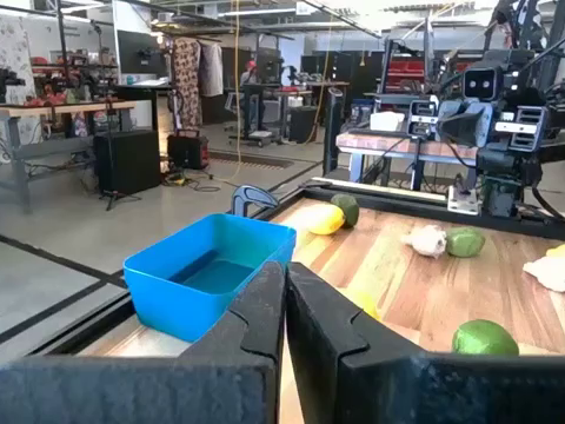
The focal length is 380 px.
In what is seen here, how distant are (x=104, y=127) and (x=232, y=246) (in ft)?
12.815

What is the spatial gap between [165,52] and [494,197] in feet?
14.640

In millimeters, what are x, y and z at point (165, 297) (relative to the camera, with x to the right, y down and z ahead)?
(-109, 79, 345)

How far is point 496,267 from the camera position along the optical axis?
21.77 inches

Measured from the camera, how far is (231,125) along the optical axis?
5.893 metres

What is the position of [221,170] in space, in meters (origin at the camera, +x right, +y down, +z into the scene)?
(-0.749, -0.510, 4.630)

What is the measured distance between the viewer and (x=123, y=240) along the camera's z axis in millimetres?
2633

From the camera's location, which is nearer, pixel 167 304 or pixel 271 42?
pixel 167 304

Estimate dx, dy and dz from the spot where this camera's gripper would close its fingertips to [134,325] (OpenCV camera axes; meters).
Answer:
(-0.153, 0.097, 0.269)

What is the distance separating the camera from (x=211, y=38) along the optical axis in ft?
17.464

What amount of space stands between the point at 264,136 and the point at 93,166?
2.660 m

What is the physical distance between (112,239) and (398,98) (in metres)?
2.262

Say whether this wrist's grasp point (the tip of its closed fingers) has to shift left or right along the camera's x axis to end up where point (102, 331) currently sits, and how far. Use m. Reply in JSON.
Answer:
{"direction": "left", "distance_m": 0.179}

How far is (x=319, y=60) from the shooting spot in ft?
17.300

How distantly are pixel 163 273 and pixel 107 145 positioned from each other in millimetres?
3456

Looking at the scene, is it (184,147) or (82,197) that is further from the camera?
(184,147)

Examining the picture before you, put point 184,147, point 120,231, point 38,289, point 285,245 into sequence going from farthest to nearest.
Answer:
point 184,147, point 120,231, point 38,289, point 285,245

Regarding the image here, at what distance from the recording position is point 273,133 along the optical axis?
229.77 inches

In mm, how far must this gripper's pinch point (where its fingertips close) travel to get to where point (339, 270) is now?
421

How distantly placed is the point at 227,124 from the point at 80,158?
2486 millimetres

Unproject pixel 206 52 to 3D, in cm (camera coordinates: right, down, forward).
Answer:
(-107.7, -224.7, 530.6)

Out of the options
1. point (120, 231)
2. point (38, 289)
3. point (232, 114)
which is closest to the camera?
point (38, 289)

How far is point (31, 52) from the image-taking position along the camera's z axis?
393.8cm

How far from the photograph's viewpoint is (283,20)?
16.981 ft

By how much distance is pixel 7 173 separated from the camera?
3403mm

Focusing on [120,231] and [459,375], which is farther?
[120,231]

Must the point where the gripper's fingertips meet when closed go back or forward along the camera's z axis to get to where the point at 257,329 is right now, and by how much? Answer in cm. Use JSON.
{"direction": "back", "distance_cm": 4.5}
